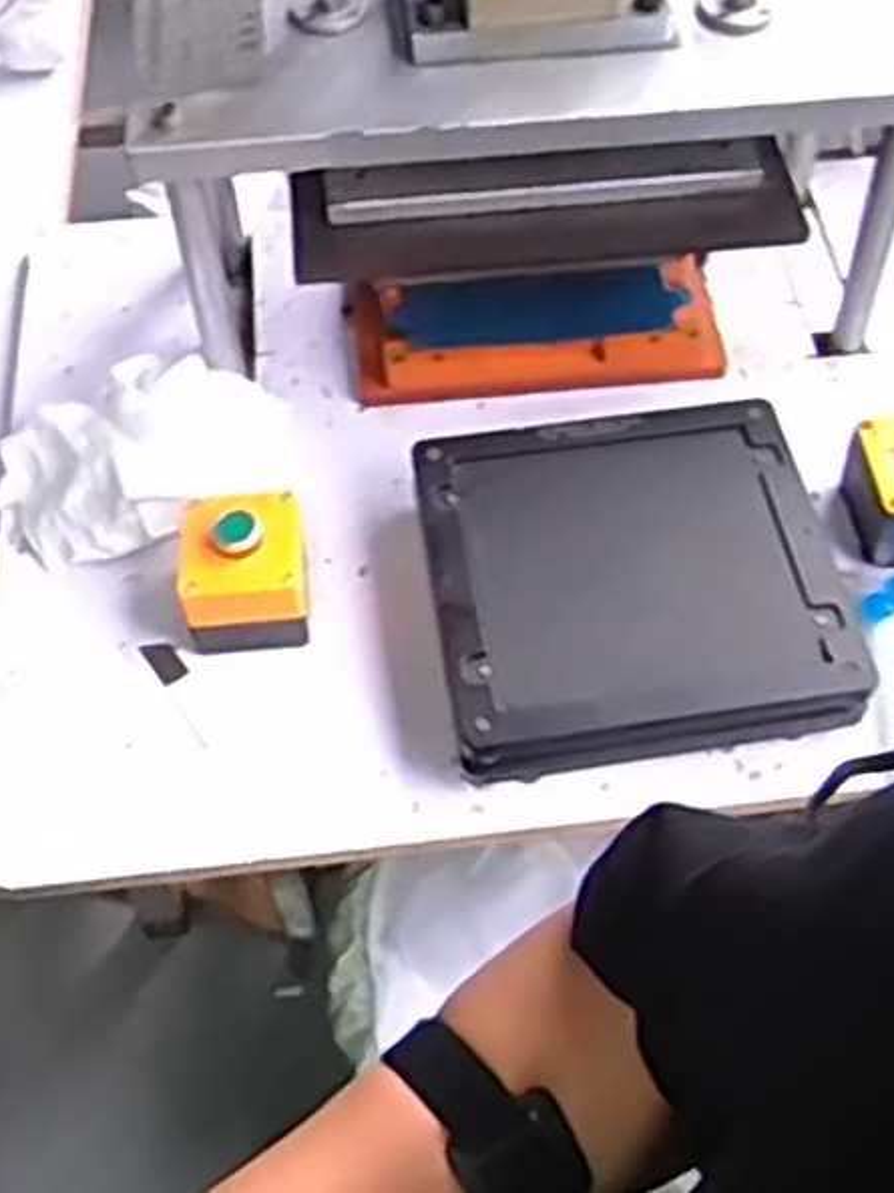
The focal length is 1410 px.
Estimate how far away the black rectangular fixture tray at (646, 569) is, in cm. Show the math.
Opposite edges: (436, 626), (836, 563)
Real size ≈ 25.0 cm
Size in the image = √((836 − 436)² + (626 − 563)²) = 405 px
Depth = focal length × real size / size in the image = 1410 × 25.0 / 405 = 87.0 cm
